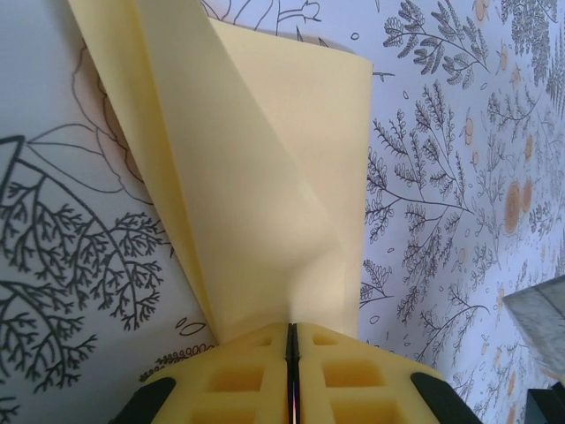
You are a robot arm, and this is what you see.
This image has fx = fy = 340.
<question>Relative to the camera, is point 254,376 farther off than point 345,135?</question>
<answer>no</answer>
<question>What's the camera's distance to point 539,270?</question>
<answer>33.7 centimetres, roughly.</answer>
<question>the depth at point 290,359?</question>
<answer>I'd estimate 7.3 centimetres.</answer>
